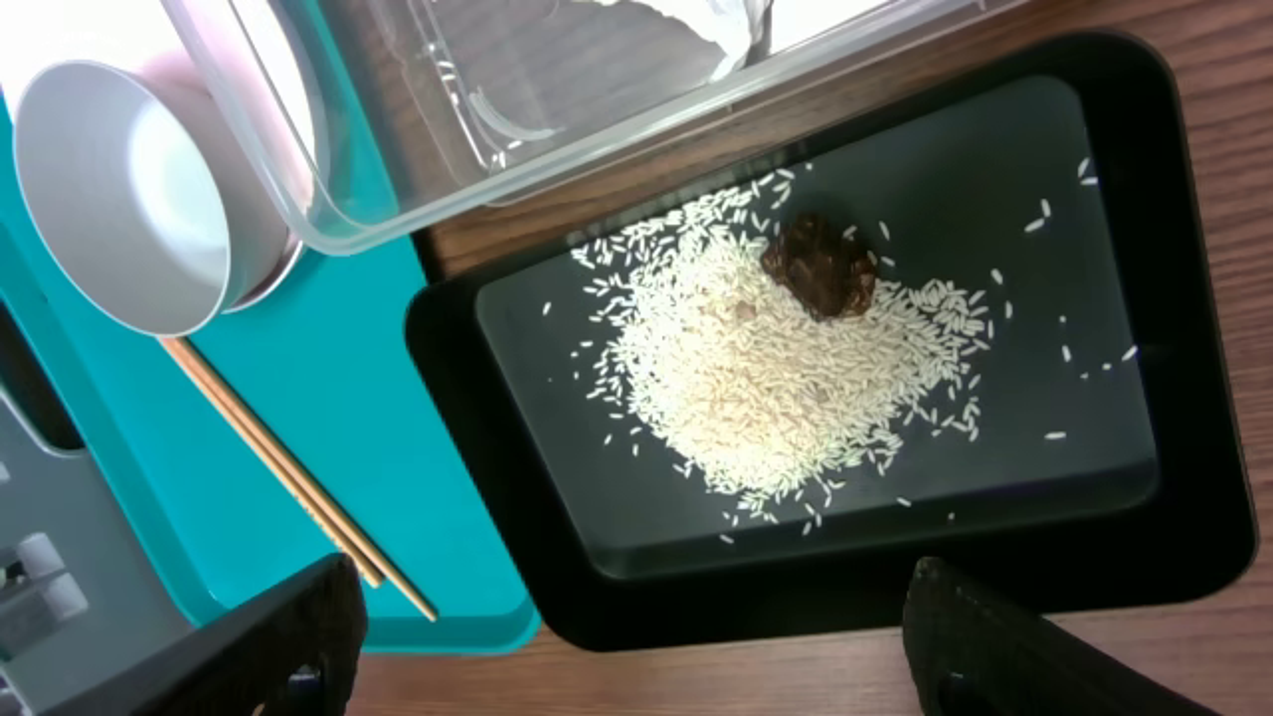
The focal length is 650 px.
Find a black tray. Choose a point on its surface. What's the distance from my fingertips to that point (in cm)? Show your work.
Where the fingertips would meet: pixel (629, 592), depth ≈ 9.5 cm
Black tray: pixel (1102, 518), depth ≈ 24.9 cm
Ahead = object depth - fingertip depth = 24.9 - 9.5 = 15.4 cm
Right of the fingertips ≈ 18.4 cm
Down from the fingertips ≈ 2.8 cm
Distance = √(ahead² + right² + down²) = √(15.4² + 18.4² + 2.8²) = 24.2 cm
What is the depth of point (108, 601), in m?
0.423
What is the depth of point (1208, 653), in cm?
25.7
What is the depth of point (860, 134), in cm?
22.8
